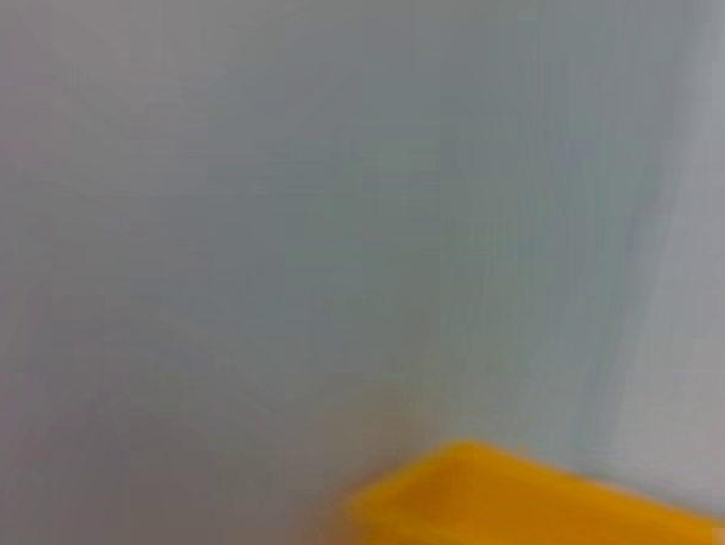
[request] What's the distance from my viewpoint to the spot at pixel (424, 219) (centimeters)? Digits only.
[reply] 37.5
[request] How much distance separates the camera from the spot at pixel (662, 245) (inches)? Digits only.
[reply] 23.6
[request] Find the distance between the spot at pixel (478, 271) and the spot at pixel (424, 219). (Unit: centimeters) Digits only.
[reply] 6.5
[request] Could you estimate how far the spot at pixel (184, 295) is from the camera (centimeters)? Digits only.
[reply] 28.7
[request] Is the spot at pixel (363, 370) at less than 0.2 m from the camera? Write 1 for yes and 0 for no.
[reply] 0
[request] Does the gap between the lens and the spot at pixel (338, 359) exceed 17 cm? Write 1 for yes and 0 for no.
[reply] 1
